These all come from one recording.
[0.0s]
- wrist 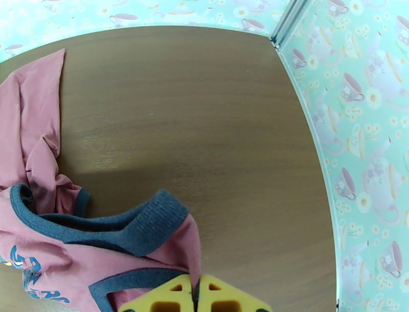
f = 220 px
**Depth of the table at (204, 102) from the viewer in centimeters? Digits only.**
33.6

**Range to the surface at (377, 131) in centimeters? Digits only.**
26.5

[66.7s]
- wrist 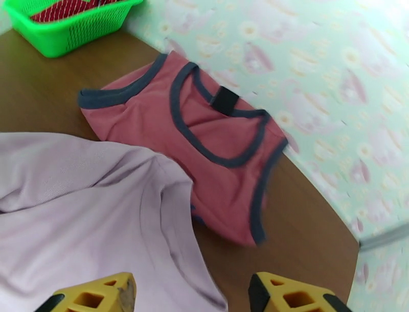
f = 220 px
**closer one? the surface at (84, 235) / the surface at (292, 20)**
surface at (84, 235)

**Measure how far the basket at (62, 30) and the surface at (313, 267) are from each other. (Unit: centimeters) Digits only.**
61.2

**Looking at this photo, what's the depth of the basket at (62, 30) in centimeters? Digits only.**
23.3

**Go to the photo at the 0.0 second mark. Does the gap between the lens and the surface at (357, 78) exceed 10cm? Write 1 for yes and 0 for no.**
1

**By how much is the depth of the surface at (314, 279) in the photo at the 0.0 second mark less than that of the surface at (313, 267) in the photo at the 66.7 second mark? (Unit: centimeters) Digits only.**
5.5

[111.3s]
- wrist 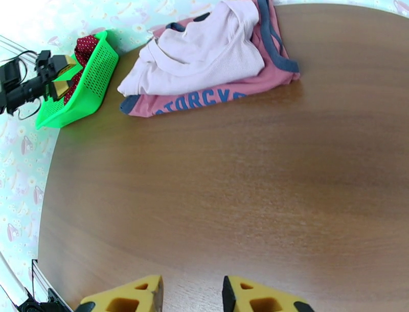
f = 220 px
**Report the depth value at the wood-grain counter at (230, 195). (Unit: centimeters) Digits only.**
25.8

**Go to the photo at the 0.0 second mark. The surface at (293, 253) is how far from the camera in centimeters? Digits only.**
28.6

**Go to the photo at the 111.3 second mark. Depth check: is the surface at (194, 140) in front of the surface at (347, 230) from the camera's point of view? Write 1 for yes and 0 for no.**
0

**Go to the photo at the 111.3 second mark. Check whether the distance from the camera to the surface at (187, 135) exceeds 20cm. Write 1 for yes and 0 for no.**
1

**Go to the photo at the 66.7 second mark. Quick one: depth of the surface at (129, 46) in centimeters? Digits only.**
36.0

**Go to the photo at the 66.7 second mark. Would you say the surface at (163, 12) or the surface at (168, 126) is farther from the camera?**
surface at (163, 12)

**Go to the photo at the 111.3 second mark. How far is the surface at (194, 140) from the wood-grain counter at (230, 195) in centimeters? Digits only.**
9.7

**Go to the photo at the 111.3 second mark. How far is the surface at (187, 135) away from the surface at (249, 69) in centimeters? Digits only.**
13.2

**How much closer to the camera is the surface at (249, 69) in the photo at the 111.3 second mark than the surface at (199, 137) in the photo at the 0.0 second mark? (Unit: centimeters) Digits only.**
6.8

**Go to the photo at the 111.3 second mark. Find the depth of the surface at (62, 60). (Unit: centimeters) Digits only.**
36.5

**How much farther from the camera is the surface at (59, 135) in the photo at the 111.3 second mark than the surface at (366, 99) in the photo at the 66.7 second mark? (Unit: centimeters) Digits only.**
33.5

